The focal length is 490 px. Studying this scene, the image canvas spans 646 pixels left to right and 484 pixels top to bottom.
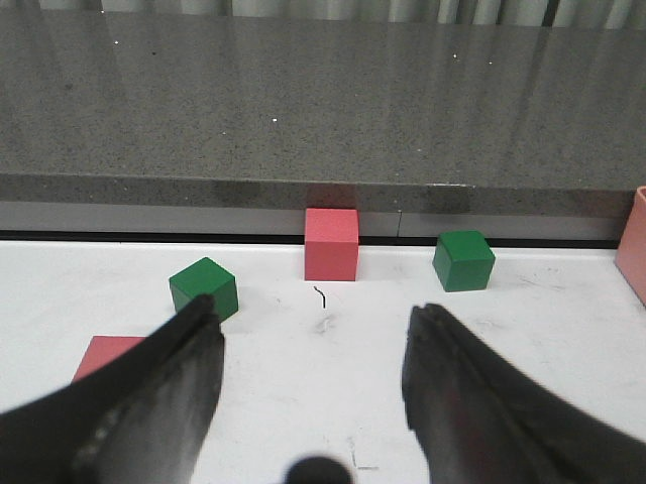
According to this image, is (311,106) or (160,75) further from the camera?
(160,75)

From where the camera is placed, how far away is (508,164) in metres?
0.60

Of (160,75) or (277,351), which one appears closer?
(277,351)

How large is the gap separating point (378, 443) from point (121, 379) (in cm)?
38.7

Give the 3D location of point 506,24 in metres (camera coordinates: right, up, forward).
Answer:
(0.390, 0.418, 1.069)

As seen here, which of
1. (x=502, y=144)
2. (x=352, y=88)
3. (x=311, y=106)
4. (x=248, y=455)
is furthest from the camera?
(x=352, y=88)

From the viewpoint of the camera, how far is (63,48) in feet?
2.84

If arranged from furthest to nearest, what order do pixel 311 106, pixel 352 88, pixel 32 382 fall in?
1. pixel 352 88
2. pixel 311 106
3. pixel 32 382

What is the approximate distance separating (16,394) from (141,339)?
0.12m

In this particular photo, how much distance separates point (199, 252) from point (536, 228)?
1.364 ft

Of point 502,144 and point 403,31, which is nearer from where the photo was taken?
point 502,144

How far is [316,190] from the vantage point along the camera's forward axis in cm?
57.0

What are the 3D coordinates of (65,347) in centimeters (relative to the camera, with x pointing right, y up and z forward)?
(-25.2, -12.5, 48.7)

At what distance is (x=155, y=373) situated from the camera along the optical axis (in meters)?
0.08

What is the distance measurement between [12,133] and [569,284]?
2.302 ft

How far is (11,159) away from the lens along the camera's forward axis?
1.899 feet

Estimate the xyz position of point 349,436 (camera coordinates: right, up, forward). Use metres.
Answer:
(0.022, -0.185, 0.424)

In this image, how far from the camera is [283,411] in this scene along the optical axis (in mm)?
440

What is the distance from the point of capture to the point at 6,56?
2.733 ft

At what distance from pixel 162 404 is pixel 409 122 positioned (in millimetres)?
644

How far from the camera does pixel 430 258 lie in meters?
0.60

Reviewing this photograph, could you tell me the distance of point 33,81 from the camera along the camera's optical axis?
75.4 cm

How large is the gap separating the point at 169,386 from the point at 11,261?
59.9cm
